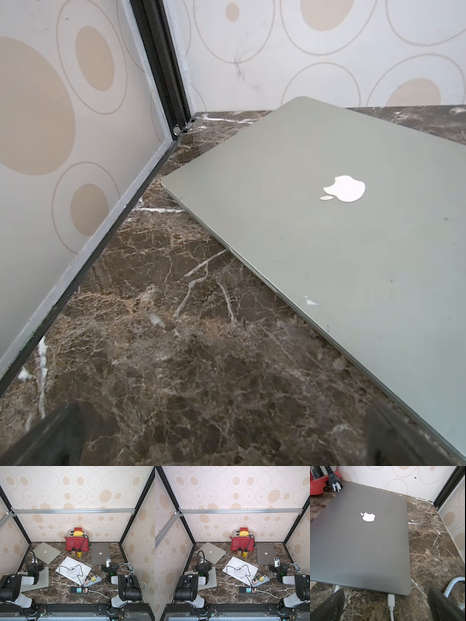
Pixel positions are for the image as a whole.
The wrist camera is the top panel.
The gap between the jaw tips and the silver laptop located at 391,276 is about 145 millimetres.
